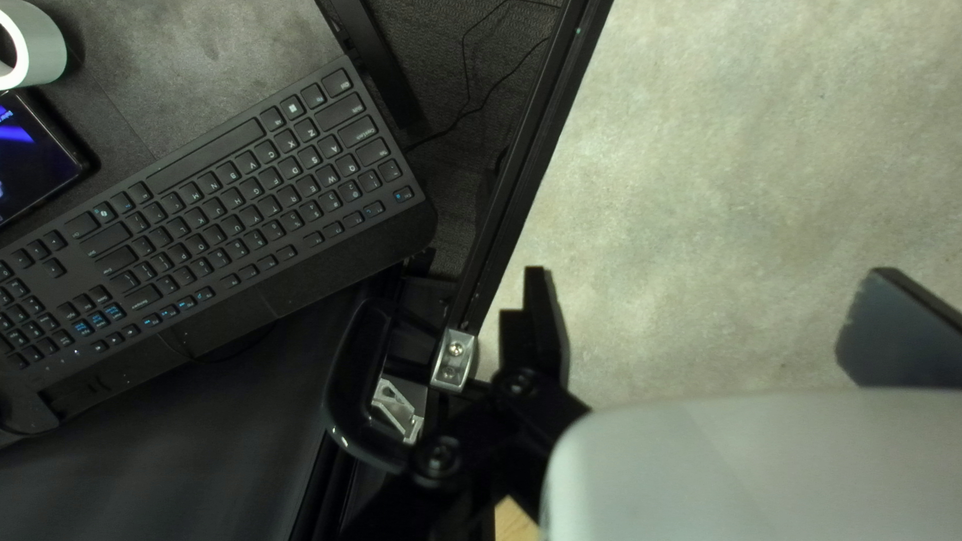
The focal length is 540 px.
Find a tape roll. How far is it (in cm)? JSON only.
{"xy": [28, 25], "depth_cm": 38.3}
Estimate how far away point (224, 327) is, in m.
0.52
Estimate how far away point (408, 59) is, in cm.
109.0
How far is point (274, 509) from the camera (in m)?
0.66
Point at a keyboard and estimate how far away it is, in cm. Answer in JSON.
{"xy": [292, 179], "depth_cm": 44.1}
